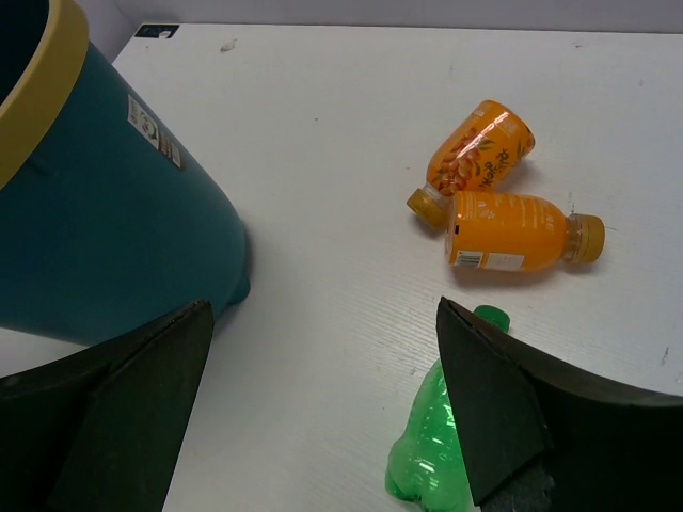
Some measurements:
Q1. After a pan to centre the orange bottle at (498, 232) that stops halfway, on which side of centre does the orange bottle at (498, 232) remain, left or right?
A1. right

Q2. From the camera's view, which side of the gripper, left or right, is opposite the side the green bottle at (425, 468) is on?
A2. left

